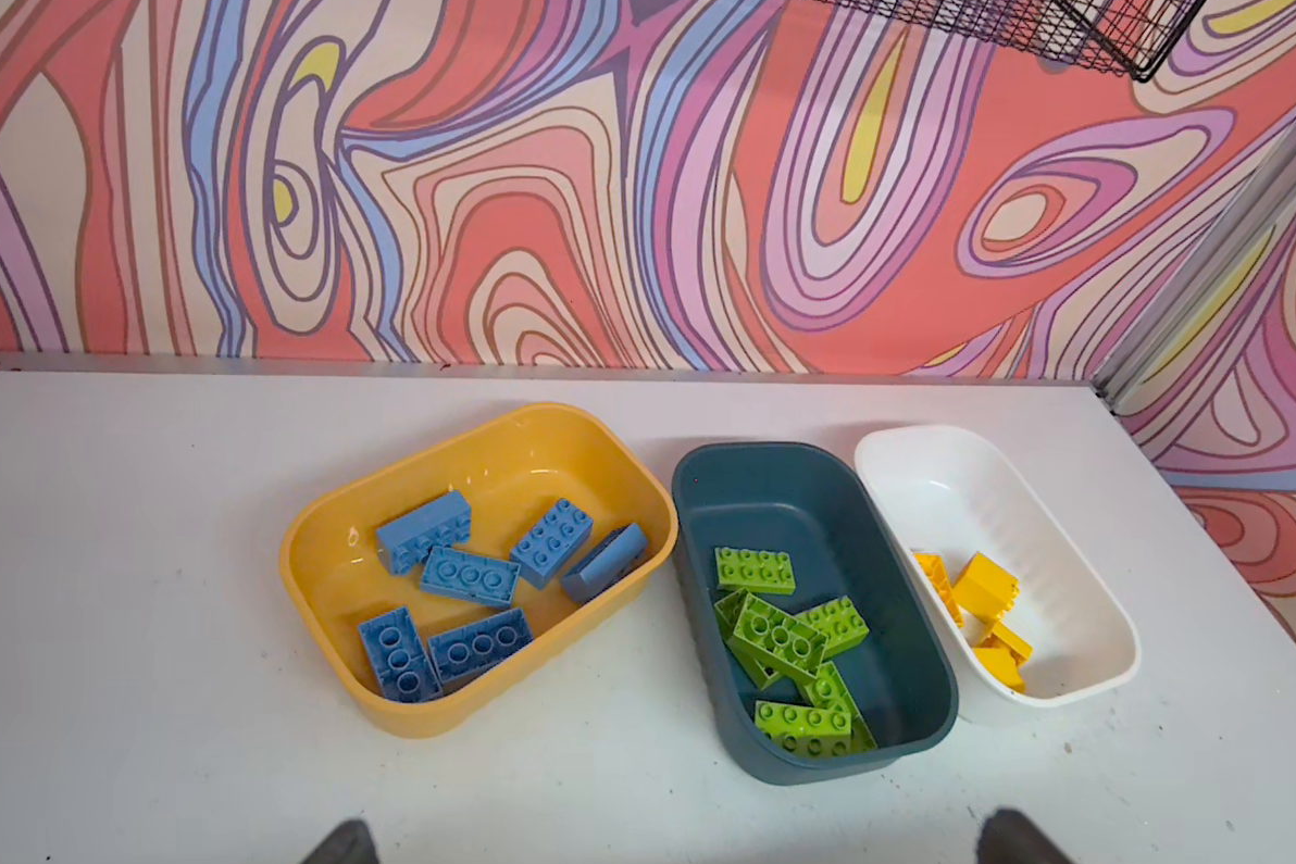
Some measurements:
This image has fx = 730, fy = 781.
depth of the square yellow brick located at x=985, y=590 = 23.5 inches
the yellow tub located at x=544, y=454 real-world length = 9.7 inches
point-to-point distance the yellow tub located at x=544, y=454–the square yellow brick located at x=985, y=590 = 14.8 inches
